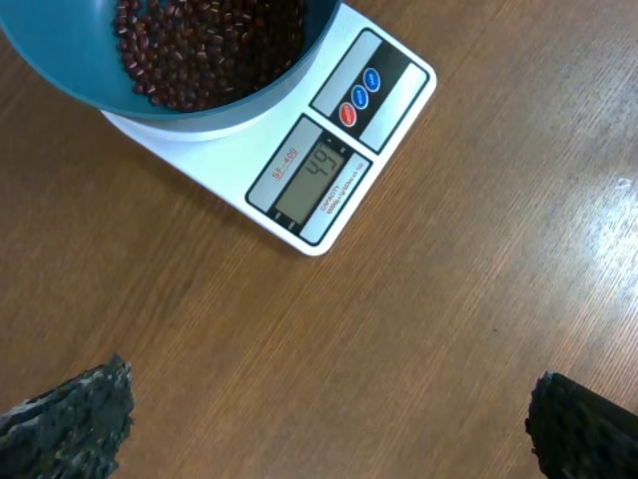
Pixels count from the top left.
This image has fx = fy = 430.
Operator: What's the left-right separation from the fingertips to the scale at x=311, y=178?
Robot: 1.7 cm to the left.
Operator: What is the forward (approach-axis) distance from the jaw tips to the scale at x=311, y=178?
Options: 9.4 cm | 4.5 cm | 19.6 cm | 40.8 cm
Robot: 19.6 cm
